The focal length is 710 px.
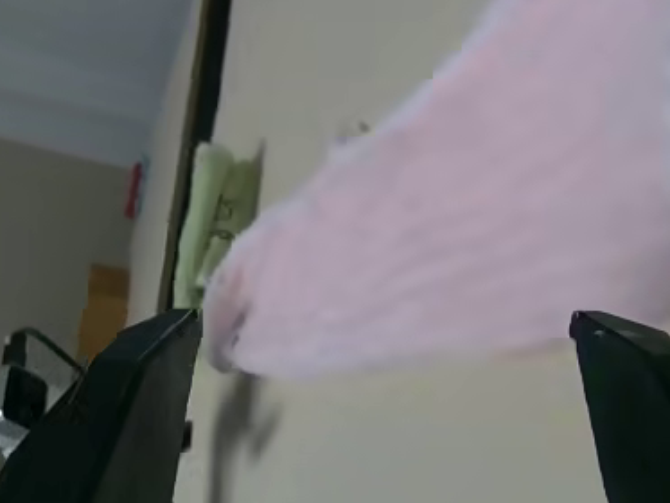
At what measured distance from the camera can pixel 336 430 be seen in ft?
1.141

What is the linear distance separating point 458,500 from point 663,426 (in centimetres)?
15.3

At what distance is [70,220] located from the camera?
231.5 centimetres

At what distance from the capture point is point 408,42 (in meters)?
0.373

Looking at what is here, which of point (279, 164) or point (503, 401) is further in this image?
point (279, 164)

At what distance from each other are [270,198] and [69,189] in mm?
1946

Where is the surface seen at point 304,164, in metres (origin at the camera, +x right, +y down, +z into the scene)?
(-0.022, -0.063, 0.517)

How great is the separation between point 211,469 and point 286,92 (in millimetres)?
335

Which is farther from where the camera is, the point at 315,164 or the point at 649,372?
the point at 315,164

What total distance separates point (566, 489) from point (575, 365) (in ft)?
0.111

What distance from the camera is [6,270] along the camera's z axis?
2192 mm

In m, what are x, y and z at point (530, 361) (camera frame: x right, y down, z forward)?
(0.060, 0.034, 0.216)

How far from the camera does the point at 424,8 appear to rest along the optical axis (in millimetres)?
366

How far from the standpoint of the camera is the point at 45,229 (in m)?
2.275

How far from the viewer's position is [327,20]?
55.0 centimetres

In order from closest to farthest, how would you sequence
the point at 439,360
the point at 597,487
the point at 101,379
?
the point at 101,379, the point at 597,487, the point at 439,360

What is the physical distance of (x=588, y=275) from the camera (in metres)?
0.192
